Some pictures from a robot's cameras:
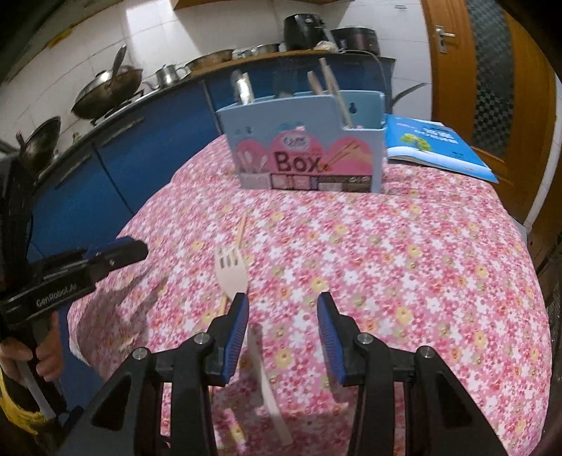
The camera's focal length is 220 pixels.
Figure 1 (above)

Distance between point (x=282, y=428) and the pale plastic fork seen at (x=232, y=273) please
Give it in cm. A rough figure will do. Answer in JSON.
{"result_cm": 13}

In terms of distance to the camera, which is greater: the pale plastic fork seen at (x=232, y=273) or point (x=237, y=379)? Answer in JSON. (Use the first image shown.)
{"result": "pale plastic fork seen at (x=232, y=273)"}

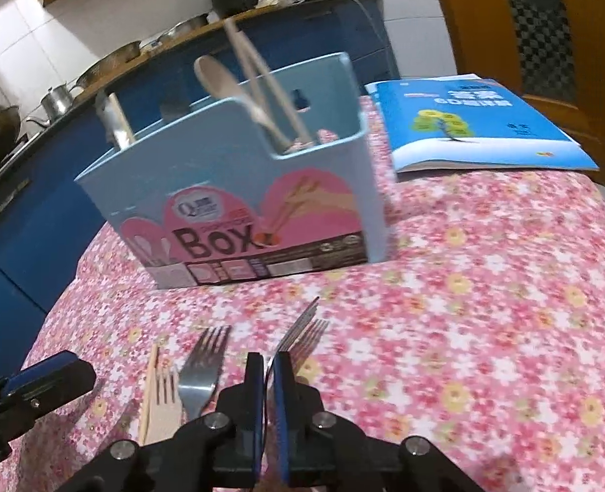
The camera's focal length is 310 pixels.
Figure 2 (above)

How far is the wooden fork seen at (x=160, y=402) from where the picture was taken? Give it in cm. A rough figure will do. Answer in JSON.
{"result_cm": 14}

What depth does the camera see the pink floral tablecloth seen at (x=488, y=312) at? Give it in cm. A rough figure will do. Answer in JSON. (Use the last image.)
{"result_cm": 13}

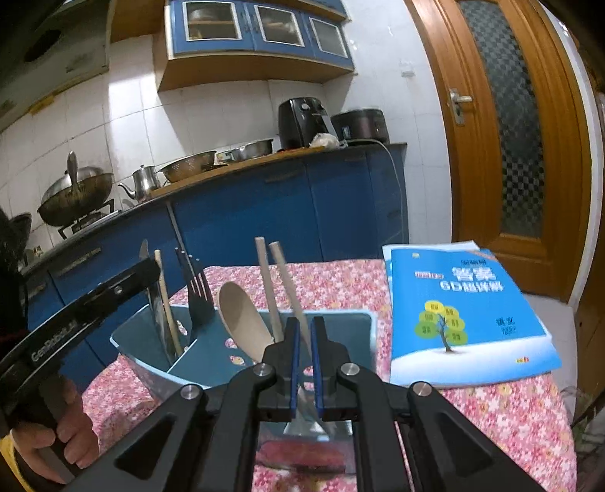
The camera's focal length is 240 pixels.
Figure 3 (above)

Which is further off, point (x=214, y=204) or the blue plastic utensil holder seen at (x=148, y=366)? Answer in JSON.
{"result": "point (x=214, y=204)"}

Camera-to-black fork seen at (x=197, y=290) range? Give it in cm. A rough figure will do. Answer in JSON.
{"result_cm": 15}

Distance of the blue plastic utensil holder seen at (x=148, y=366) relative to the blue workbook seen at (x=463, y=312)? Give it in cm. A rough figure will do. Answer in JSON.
{"result_cm": 29}

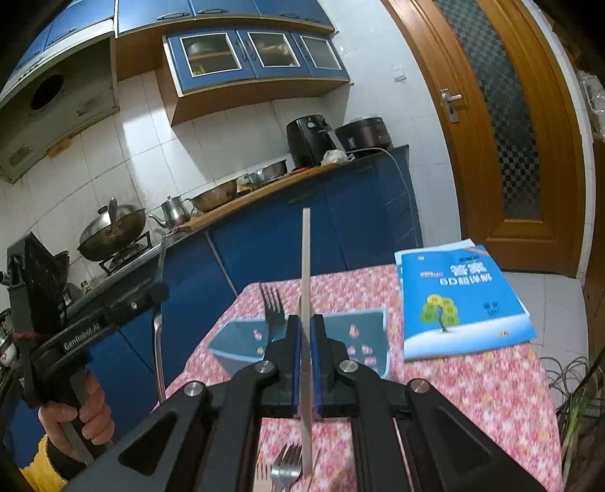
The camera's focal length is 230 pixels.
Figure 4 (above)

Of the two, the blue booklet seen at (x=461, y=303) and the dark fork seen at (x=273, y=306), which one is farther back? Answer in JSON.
{"result": "blue booklet"}

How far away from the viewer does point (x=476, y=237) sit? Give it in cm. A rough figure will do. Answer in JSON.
{"result_cm": 105}

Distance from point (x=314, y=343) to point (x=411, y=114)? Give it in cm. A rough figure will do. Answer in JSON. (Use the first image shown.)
{"result_cm": 158}

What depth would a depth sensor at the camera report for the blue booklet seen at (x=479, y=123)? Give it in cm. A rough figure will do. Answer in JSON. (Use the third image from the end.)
{"result_cm": 25}

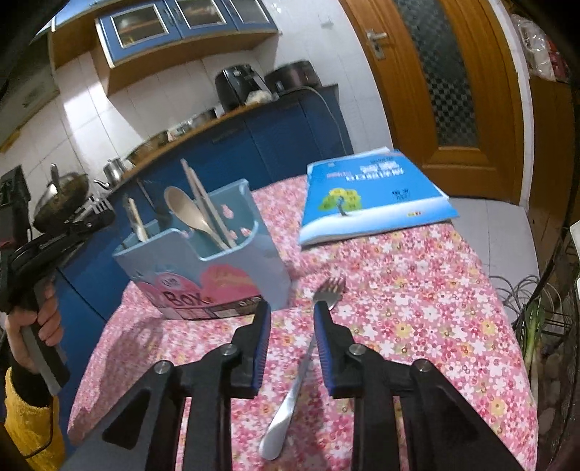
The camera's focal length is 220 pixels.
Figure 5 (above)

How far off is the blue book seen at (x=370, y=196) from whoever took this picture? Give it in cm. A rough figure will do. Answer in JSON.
{"result_cm": 29}

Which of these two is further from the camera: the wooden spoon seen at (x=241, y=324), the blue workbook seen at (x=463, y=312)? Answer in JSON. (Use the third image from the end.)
{"result": "blue workbook"}

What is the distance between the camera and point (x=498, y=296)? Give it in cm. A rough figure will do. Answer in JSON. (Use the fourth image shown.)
{"result_cm": 26}

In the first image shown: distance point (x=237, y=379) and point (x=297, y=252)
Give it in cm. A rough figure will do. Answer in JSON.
{"result_cm": 11}

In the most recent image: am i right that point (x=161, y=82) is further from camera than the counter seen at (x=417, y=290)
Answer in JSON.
{"result": true}

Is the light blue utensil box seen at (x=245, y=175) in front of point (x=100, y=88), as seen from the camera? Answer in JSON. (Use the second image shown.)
{"result": true}

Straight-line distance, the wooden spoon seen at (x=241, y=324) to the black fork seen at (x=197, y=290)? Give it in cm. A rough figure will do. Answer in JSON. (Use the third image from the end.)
{"result_cm": 5}

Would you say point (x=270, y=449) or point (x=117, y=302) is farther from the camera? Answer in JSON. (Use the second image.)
{"result": "point (x=117, y=302)"}

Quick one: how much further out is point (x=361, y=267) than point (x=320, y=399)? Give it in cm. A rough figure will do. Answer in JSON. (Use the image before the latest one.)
{"result_cm": 100}

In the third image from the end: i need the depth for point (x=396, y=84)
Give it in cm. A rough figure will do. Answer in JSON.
{"result_cm": 105}

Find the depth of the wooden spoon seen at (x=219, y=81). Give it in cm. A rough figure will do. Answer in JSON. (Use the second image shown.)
{"result_cm": 16}

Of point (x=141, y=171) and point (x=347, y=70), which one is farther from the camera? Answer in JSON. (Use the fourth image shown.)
{"result": "point (x=347, y=70)"}

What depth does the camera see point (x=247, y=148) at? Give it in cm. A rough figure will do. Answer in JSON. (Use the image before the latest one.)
{"result_cm": 116}

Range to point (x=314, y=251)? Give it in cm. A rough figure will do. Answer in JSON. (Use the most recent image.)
{"result_cm": 25}

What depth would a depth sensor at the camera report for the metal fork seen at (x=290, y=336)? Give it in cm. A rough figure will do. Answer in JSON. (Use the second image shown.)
{"result_cm": 15}

